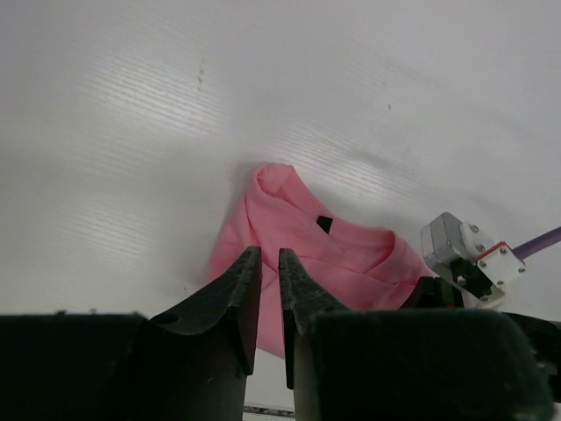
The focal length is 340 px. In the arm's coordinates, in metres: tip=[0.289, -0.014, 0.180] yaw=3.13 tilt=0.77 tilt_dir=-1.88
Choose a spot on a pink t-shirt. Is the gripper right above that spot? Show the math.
Pink t-shirt: at (369, 267)
Where the gripper would land: (224, 204)
Gap right in the picture ≈ 0.152 m
Gap up in the picture ≈ -0.074 m
Picture right, in the arm's axes = (cos(yaw), sin(yaw)) = (cos(3.13), sin(3.13)) = (-1.000, 0.012)
Picture up, in the arm's axes = (-sin(yaw), cos(yaw)) = (-0.012, -1.000)
Move = gap right × picture right + gap up × picture up = 0.152 × (-1.000, 0.012) + (-0.074) × (-0.012, -1.000) = (-0.151, 0.076) m
Target = tip + move = (0.289, -0.014) + (-0.151, 0.076) = (0.138, 0.062) m
Distance to move = √((-0.151)² + 0.076²) = 0.169 m
Lined up (within 0.02 m)? 0.169 ≥ 0.02, so no
